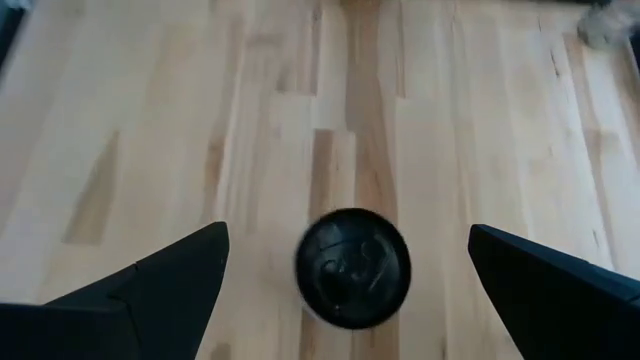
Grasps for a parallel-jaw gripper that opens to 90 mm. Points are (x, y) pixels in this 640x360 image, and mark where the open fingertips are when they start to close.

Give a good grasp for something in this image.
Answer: [[327, 203], [366, 342]]

